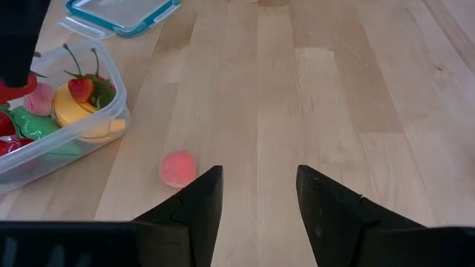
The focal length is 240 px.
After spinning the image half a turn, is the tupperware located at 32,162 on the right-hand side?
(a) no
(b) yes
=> b
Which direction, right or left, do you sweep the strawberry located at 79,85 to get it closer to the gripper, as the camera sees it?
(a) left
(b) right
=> b
